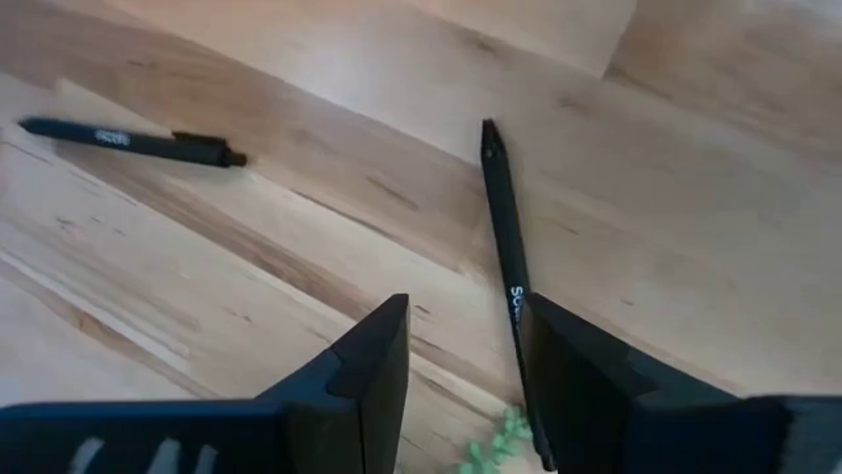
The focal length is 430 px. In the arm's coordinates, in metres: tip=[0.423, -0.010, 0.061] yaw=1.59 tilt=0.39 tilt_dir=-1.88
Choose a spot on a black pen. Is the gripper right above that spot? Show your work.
Black pen: at (507, 263)
Going straight down, the gripper lands at: (512, 253)
Gap right in the picture: about -0.001 m
Gap up in the picture: about -0.004 m
Picture right, in the arm's axes = (cos(yaw), sin(yaw)) = (cos(1.59), sin(1.59)) = (-0.019, 1.000)
Picture up, in the arm's axes = (-sin(yaw), cos(yaw)) = (-1.000, -0.019)
Move = gap right * picture right + gap up * picture up = -0.001 * (-0.019, 1.000) + (-0.004) * (-1.000, -0.019) = (0.004, -0.001) m
New position = tip + move = (0.423, -0.010) + (0.004, -0.001) = (0.427, -0.011) m
Length of the move = sqrt(0.004^2 + (-0.001)^2) = 0.004 m
Lined up (within 0.02 m)? 0.004 < 0.02, so yes
